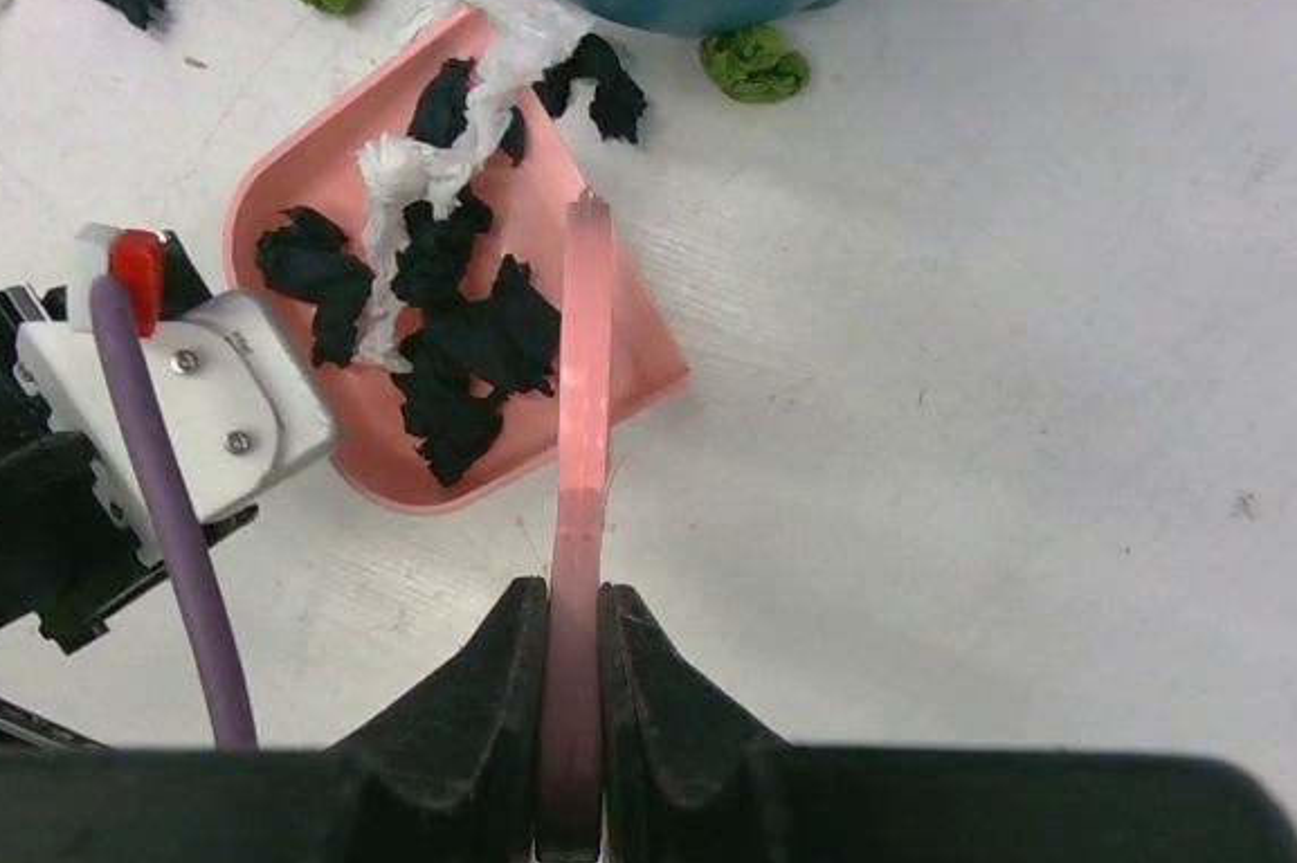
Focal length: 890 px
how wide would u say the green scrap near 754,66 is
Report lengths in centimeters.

4.0 centimeters

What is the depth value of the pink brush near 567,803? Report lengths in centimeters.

11.4 centimeters

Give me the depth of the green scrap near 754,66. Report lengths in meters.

0.364 meters

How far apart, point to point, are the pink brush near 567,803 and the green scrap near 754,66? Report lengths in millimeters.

337 millimeters

